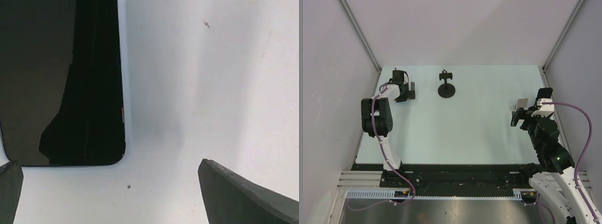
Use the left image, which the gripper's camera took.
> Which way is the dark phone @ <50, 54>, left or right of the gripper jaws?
left
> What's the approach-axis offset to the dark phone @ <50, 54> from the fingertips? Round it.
around 0.05m
